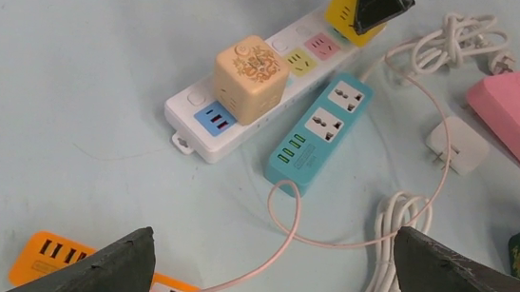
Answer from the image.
- Sideways move to line up with the teal power strip at (309, 144), please. Use centimetres. Format: JSON Count right as positive.
- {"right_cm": 3.5}
- I need to know whether the yellow cube adapter at (340, 11) is less than 83 cm from the hand's fingertips. Format: JSON
- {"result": true}
- Is the target, the white power strip at (317, 51), left or right of where the fingers are? Format: JSON
- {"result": "right"}
- How far should I advance the hand so its fingertips are level with the teal power strip at (309, 144)? Use centimetres. Format: JSON
- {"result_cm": 22.8}
